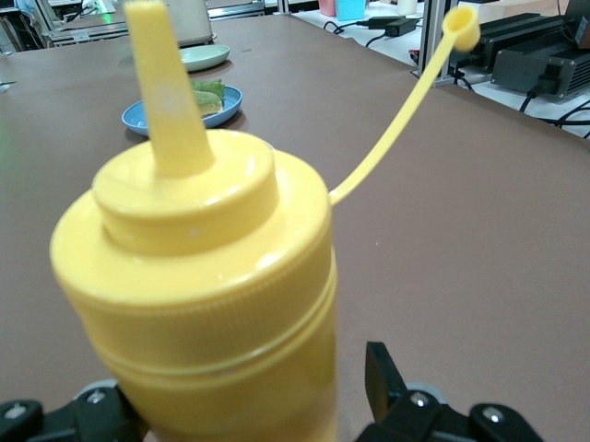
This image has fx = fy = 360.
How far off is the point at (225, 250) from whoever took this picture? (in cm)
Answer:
Seen from the camera, the point at (225, 250) lies at a depth of 7.8 cm.
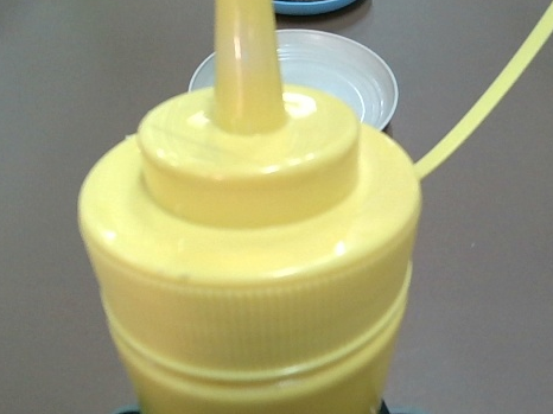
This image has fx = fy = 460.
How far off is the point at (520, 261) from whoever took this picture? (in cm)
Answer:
Seen from the camera, the point at (520, 261) lies at a depth of 33.6 cm.
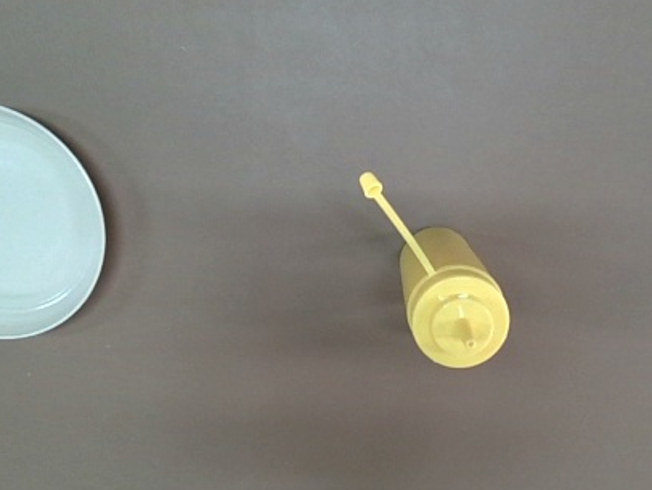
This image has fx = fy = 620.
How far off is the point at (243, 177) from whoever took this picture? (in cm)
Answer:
Seen from the camera, the point at (243, 177) lies at a depth of 53.7 cm.
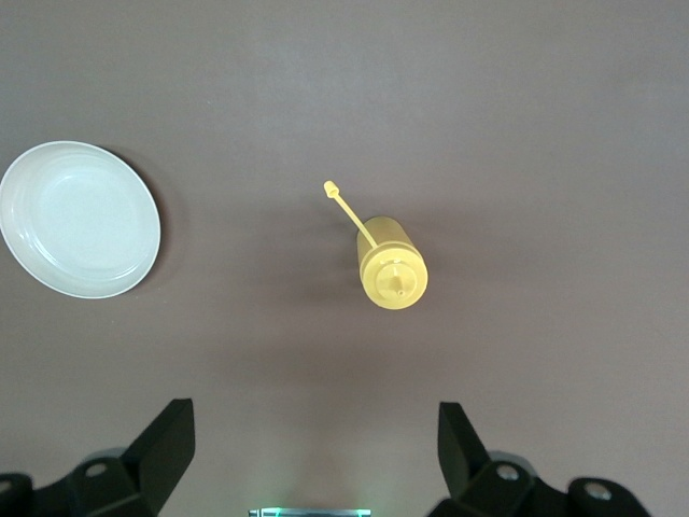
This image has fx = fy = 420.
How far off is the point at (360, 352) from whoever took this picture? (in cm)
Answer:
Seen from the camera, the point at (360, 352) lies at a depth of 59.3 cm.
